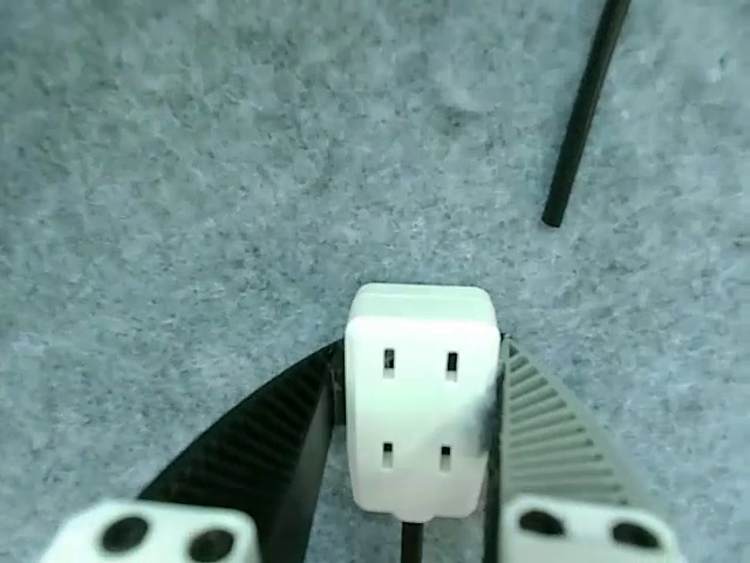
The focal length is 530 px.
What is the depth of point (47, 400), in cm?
13.2
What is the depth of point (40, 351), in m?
0.127
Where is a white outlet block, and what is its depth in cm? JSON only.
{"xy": [423, 343], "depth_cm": 10.1}
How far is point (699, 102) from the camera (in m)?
0.097
